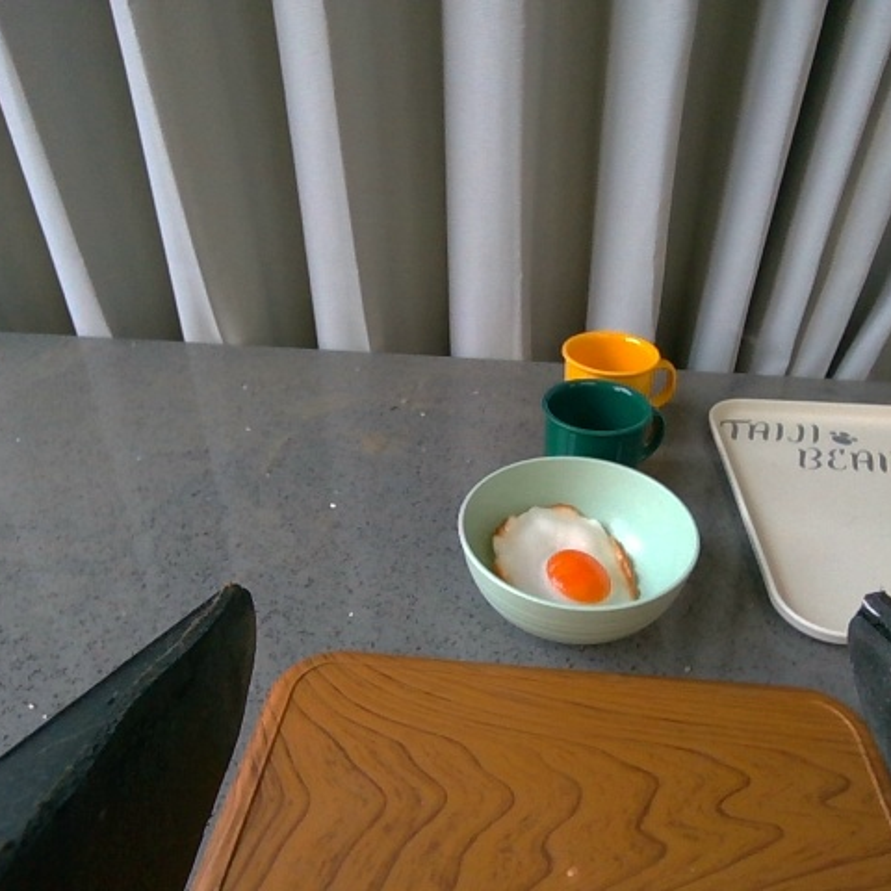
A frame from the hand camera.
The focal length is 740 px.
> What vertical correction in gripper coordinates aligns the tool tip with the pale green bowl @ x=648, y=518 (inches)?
Down by 7.2 in
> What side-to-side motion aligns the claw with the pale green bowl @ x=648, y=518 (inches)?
Right by 3.6 in
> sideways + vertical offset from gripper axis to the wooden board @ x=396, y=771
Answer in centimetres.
Left by 4.5 cm and down by 21.3 cm
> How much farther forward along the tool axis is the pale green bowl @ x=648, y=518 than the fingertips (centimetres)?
Approx. 28.3 cm
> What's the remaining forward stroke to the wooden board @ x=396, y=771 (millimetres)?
Approx. 134 mm
